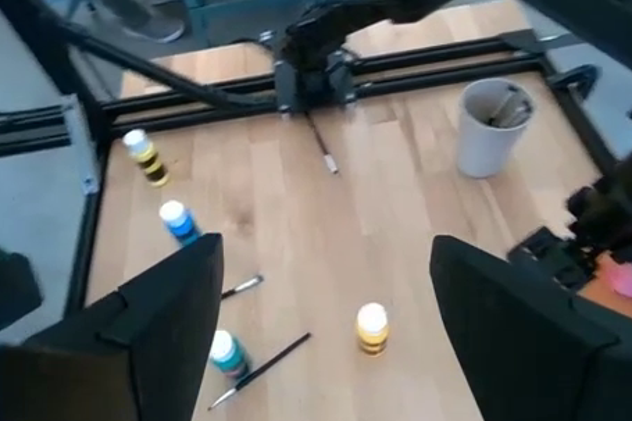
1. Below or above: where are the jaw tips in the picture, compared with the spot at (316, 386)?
Above.
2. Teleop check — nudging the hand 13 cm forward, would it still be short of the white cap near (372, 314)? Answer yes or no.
Yes.
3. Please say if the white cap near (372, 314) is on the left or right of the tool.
Right.
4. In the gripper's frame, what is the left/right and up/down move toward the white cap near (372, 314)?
7.1 cm to the right, then 22.7 cm down.
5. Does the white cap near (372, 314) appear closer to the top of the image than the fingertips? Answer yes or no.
No.
